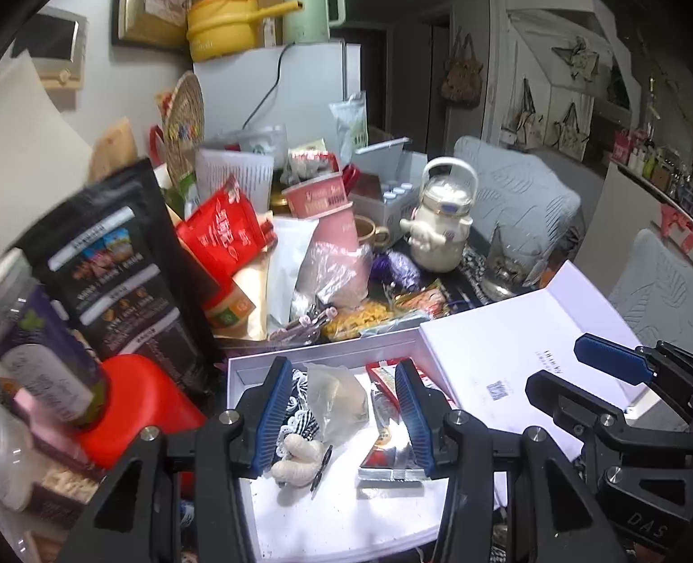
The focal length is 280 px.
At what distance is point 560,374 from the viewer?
0.752 ft

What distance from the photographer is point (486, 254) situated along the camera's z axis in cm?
53.7

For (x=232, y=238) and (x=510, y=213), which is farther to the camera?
(x=510, y=213)

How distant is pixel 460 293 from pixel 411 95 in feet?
10.418

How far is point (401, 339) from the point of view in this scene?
0.312 metres

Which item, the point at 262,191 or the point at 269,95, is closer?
the point at 262,191

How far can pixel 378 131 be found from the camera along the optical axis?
91.0cm

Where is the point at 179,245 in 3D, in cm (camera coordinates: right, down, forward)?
(-14.6, -3.3, 20.8)

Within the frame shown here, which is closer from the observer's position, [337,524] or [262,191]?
[337,524]

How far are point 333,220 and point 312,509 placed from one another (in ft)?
1.073

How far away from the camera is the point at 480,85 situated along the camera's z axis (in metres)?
1.412

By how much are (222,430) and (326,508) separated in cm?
21.9

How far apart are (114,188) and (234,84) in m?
0.701

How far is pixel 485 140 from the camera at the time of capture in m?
1.523

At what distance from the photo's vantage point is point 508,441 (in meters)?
0.064

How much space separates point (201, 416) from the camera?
0.668ft

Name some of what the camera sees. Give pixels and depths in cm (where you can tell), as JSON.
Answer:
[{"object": "black pouch", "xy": [117, 268], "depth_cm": 16.5}, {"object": "white box", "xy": [342, 528], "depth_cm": 18.2}, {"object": "cream plush toy", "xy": [296, 460], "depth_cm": 20.3}, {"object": "red container", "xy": [135, 406], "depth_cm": 12.9}, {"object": "white kettle", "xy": [440, 223], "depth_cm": 40.7}, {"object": "glass", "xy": [508, 263]}]

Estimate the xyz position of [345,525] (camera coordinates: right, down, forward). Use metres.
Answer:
(0.001, 0.230, 0.185)
